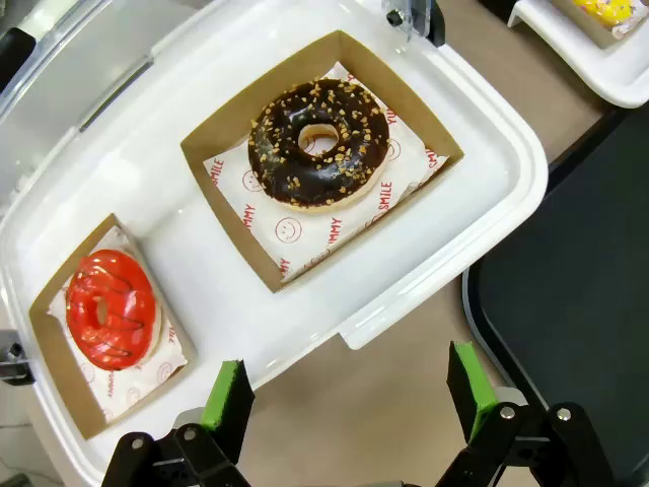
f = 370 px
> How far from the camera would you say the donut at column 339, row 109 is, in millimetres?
approx. 215 millimetres
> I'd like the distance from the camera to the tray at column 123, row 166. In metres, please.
approx. 0.280 metres
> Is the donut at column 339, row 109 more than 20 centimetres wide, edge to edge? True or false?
false
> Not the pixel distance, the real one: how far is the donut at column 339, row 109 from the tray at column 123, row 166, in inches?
approx. 7.8 inches
